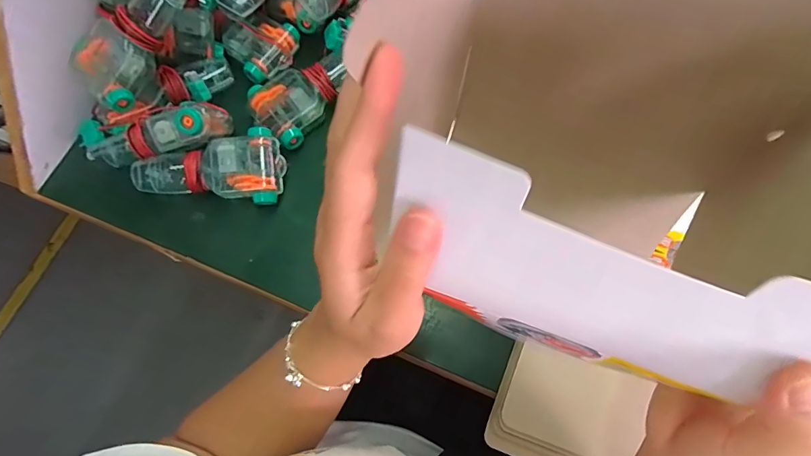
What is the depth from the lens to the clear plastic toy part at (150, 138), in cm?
38.7
